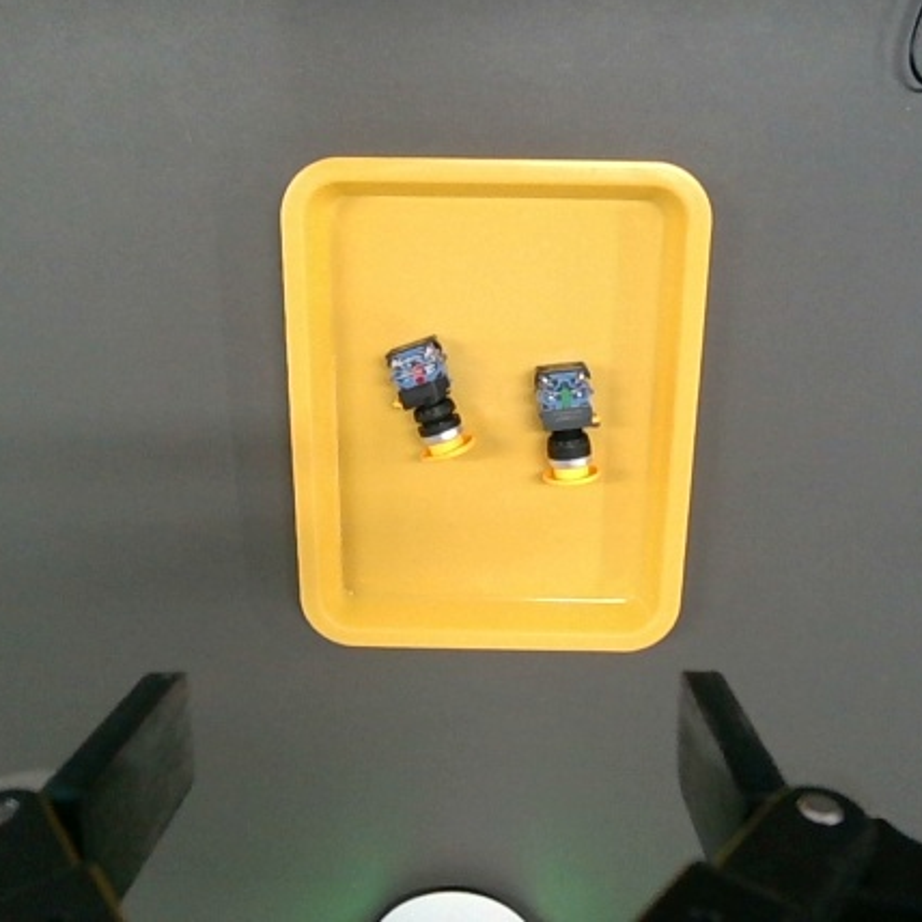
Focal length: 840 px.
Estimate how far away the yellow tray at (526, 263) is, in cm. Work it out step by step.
True size ≈ 33.4 cm
Edge pixels: (489, 648), (497, 161)
Size in the image = √((497 − 489)² + (648 − 161)²) = 487 px
Depth = focal length × true size ÷ size in the image = 840 × 33.4 ÷ 487 = 57.6 cm
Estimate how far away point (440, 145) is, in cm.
52.8
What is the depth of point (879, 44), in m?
0.51
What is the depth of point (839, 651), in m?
0.62
